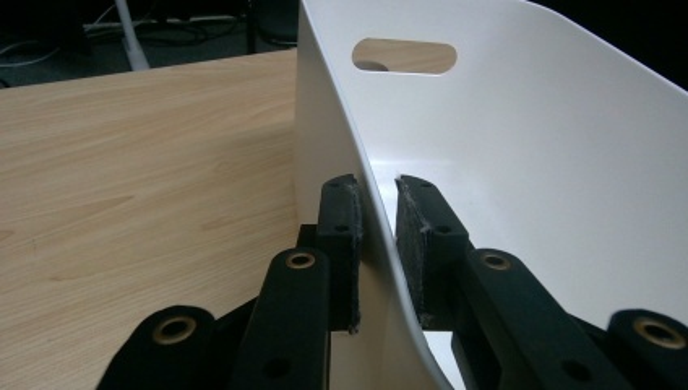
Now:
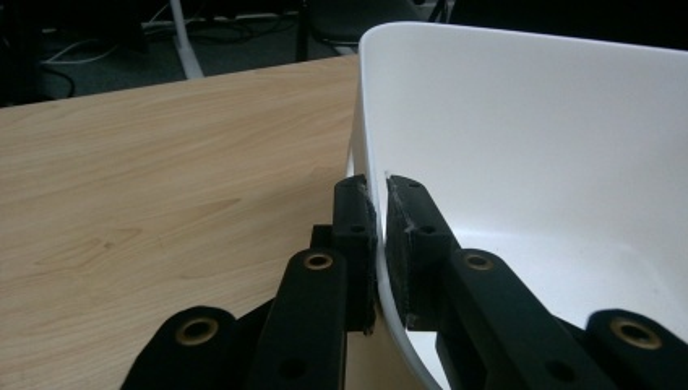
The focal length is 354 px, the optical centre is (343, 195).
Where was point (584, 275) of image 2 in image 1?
hidden
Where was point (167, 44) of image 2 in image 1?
[115, 47]
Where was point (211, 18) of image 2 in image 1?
[163, 20]
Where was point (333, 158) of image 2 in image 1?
[240, 153]
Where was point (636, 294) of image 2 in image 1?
hidden
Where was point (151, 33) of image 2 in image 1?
[97, 35]
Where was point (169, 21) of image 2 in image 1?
[117, 23]
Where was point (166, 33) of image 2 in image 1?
[114, 35]
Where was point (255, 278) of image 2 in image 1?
[135, 276]
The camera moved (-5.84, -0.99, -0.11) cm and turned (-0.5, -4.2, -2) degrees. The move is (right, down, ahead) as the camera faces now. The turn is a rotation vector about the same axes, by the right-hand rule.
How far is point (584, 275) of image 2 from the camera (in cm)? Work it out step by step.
In image 1: hidden, so can't triangulate
Depth ≈ 24.5 cm
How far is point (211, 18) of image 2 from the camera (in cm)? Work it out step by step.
In image 1: (163, 20)
Lens distortion: small
Corrected for the turn = (163, 20) rotated by (0.5, 4.2, 2) degrees = (200, 16)
Disparity in x = 200 - 211 = -11 px
Pixels from centre = 200 - 343 = -143 px
Depth = (focal length * move right - pixels from centre * move ahead) / disparity = (354 * (-5.84) - (-143) * (-0.11)) / (-11) = (-2067.36 - 15.73) / (-11) = -2083.09 / (-11) = 189.4 cm
